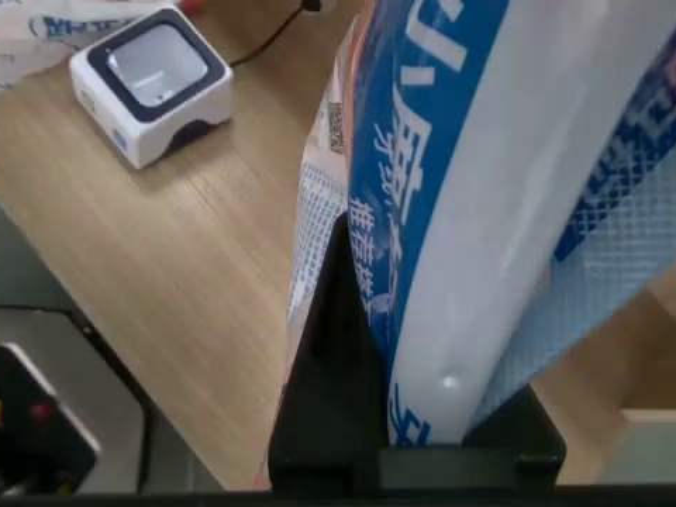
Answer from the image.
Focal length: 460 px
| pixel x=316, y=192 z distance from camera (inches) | 5.1 |
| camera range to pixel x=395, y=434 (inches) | 2.8 |
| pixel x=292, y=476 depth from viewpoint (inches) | 2.6 |
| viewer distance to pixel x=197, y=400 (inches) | 14.9 |
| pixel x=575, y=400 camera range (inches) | 18.4 |
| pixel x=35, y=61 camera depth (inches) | 16.1 |
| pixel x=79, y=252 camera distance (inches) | 15.4 |
